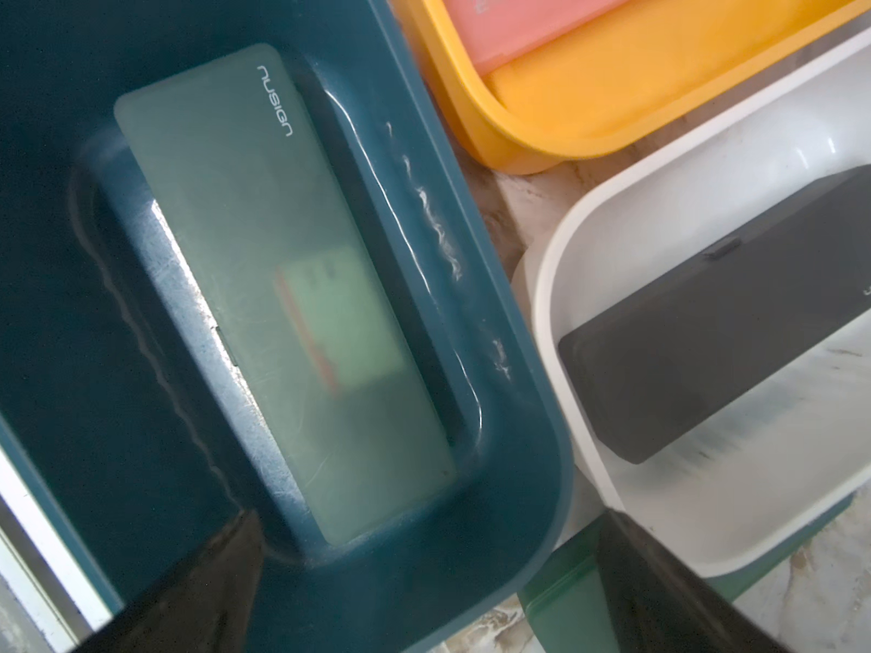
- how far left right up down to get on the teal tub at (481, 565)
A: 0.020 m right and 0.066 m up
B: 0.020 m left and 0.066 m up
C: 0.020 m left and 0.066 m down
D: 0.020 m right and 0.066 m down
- D: 0.020 m right and 0.066 m down
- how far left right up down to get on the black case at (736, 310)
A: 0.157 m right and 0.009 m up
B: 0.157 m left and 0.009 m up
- A: 0.157 m right and 0.009 m up
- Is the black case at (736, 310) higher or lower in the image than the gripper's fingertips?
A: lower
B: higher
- B: higher
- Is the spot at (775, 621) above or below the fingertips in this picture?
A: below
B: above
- A: below
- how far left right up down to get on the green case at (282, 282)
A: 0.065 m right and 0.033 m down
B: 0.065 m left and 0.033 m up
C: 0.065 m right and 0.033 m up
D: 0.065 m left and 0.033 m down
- B: 0.065 m left and 0.033 m up
